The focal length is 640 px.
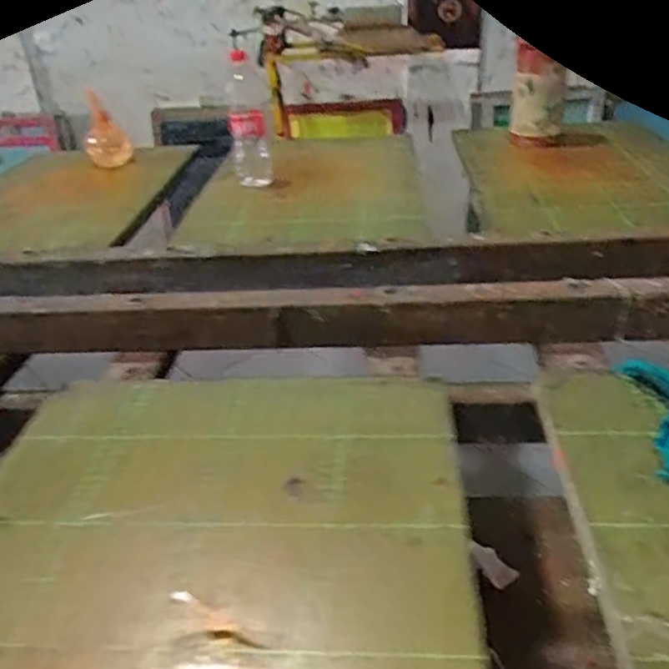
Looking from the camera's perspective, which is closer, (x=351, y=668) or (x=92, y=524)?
(x=351, y=668)

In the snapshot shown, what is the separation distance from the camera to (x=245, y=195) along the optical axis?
1.240m

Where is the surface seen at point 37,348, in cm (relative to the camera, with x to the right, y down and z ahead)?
(-39.0, 1.8, 84.1)

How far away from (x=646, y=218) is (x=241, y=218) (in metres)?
0.691

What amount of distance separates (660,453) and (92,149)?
1.312m

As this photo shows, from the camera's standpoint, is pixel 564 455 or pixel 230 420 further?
pixel 230 420

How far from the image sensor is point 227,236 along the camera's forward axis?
1.169m

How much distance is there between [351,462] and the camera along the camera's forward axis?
561 mm

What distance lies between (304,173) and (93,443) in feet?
2.883

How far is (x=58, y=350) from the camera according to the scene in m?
0.855

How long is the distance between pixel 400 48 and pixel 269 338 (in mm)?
2175

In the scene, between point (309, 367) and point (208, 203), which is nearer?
point (309, 367)

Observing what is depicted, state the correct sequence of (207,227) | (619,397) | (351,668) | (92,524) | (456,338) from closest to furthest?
(351,668)
(92,524)
(619,397)
(456,338)
(207,227)

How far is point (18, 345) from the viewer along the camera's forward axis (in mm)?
838

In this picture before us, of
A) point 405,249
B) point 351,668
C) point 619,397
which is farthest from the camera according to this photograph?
point 405,249

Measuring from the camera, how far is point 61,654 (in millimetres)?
427

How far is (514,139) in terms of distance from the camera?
1.378 metres

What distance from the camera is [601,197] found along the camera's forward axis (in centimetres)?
105.6

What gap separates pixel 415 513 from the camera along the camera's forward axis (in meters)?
0.501

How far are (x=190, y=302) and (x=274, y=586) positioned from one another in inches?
16.36

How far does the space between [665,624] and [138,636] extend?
1.107ft

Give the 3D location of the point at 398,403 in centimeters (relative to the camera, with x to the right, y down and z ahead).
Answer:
(6.2, 6.7, 62.2)

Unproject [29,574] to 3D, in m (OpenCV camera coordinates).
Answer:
(-0.227, 0.178, 0.476)
